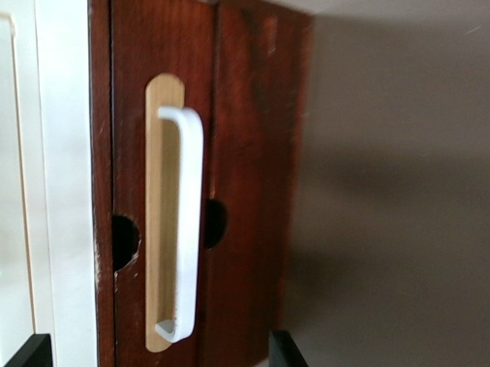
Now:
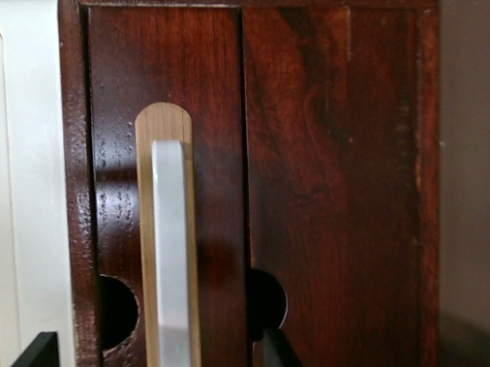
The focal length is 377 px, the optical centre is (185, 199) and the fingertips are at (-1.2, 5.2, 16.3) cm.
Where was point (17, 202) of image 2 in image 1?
[49, 157]
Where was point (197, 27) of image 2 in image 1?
[189, 14]
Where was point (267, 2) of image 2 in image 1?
[234, 3]
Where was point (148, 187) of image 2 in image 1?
[155, 142]
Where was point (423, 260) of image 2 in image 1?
[291, 187]
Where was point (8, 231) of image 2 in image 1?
[40, 183]
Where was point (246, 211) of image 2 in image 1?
[209, 159]
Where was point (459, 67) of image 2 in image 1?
[320, 69]
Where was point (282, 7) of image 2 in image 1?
[242, 9]
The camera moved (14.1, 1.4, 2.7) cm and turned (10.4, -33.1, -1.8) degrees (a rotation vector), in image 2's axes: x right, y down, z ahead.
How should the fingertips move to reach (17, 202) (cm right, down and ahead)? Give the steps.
Same point in image 1: (49, 157)
Lens distortion: small
Without the rotation = (49, 157) rotated by (-10.4, 33.1, 1.8) degrees = (275, 227)
Shift in x = 275 - 17 = 258 px
Pixels from centre = 275 - 185 = 90 px
Depth = (focal length * move right - pixels from centre * move ahead) / shift = (377 * 14.1 - 90 * 2.7) / 258 = (5315.7 - 243) / 258 = 5072.7 / 258 = 19.7 cm
Right of the camera = (x - centre x) * depth / focal length = (17 - 185) * 19.7 / 377 = -8.8 cm
Down from the camera = (y - centre y) * depth / focal length = (202 - 199) * 19.7 / 377 = 0.2 cm
From the fingertips = (right, down, depth) - fingertips = (-8.8, 0.2, 19.7) - (-1.2, 5.2, 16.3) = (-7.6, -5.0, 3.4) cm
Between the fingers? no
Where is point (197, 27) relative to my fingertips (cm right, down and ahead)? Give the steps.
Same point in image 1: (189, 14)
Lens distortion: small
Without the rotation = (189, 14) rotated by (-10.4, 33.1, 1.8) degrees = (433, 71)
Shift in x = 433 - 197 = 236 px
Pixels from centre = 433 - 185 = 248 px
Depth = (focal length * move right - pixels from centre * move ahead) / shift = (377 * 14.1 - 248 * 2.7) / 236 = (5315.7 - 669.6) / 236 = 4646.1 / 236 = 19.7 cm
Right of the camera = (x - centre x) * depth / focal length = (197 - 185) * 19.7 / 377 = 0.6 cm
Down from the camera = (y - centre y) * depth / focal length = (27 - 199) * 19.7 / 377 = -9.0 cm
From the fingertips = (right, down, depth) - fingertips = (0.6, -9.0, 19.7) - (-1.2, 5.2, 16.3) = (1.8, -14.2, 3.4) cm
Between the fingers? no
